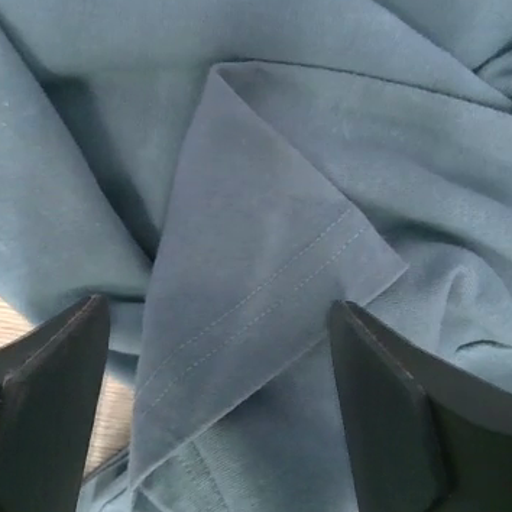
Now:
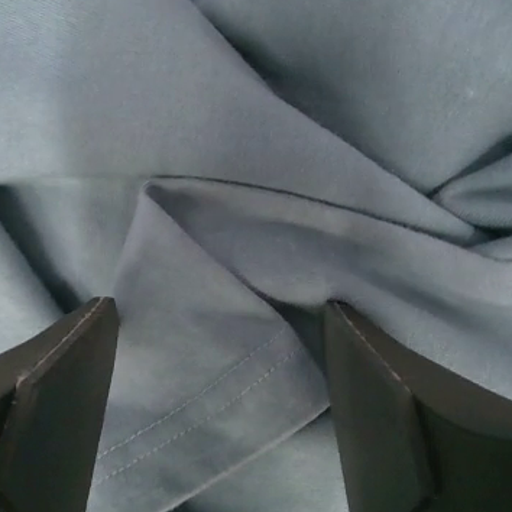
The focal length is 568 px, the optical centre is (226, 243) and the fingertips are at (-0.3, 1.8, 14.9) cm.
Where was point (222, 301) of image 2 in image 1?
[288, 184]
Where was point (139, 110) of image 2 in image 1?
out of view
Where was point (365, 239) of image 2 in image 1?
[421, 112]
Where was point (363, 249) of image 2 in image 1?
[419, 122]
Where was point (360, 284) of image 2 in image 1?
[415, 158]
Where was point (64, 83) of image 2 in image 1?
out of view
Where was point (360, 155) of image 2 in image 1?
[415, 33]
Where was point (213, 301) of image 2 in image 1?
[280, 184]
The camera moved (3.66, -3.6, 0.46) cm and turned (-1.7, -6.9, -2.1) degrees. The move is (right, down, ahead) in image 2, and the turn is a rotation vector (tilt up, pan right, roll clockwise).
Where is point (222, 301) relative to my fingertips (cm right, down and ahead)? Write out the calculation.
Same point in image 1: (288, 184)
Lens distortion: small
Corrected for the turn = (288, 184) rotated by (1.7, 6.9, 2.1) degrees = (361, 169)
Shift in x = 361 - 222 = 139 px
Pixels from centre = 361 - 226 = 135 px
Depth = (focal length * move right - pixels from centre * move ahead) / shift = (568 * 3.66 - 135 * 0.46) / 139 = (2078.88 - 62.1) / 139 = 2016.78 / 139 = 14.5 cm
Right of the camera = (x - centre x) * depth / focal length = (222 - 226) * 14.5 / 568 = -0.1 cm
Down from the camera = (y - centre y) * depth / focal length = (301 - 243) * 14.5 / 568 = 1.5 cm
Offset = (right, down, depth) - fingertips = (-0.1, 1.5, 14.5) - (-0.3, 1.8, 14.9) = (0.2, -0.3, -0.4) cm
If I closed now, would that point be between the fingertips? yes
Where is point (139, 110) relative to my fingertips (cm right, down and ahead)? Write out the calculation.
Same point in image 1: out of view, so can't triangulate
Estimated depth ~ 13.6 cm
Right of the camera = (x - centre x) * depth / focal length = (139 - 226) * 13.6 / 568 = -2.1 cm
Down from the camera = (y - centre y) * depth / focal length = (110 - 243) * 13.6 / 568 = -3.2 cm
Offset = (right, down, depth) - fingertips = (-2.1, -3.2, 13.6) - (-0.3, 1.8, 14.9) = (-1.8, -5.0, -1.3) cm
If I closed now, would that point be between the fingertips? no
